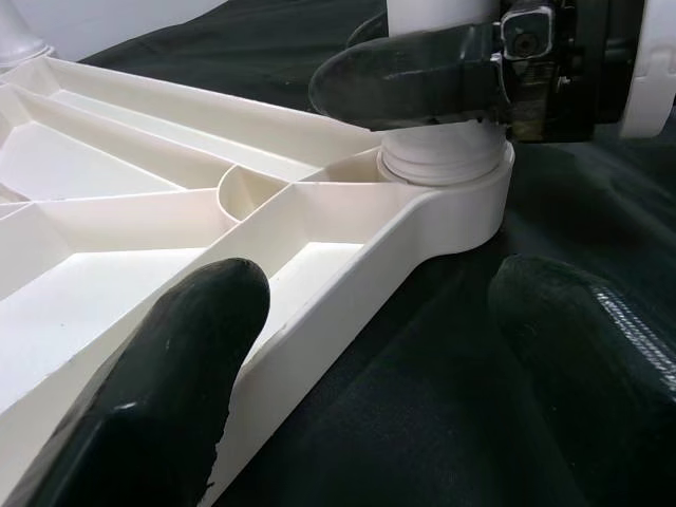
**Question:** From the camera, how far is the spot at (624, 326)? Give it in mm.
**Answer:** about 54 millimeters

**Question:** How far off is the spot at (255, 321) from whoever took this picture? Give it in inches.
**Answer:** about 2.9 inches

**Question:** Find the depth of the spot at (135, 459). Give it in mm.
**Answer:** about 47 millimeters

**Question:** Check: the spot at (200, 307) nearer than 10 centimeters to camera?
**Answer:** yes

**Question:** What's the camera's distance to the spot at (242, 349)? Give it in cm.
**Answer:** about 6.2 centimeters

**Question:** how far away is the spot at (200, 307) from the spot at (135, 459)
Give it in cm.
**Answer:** about 2.1 centimeters

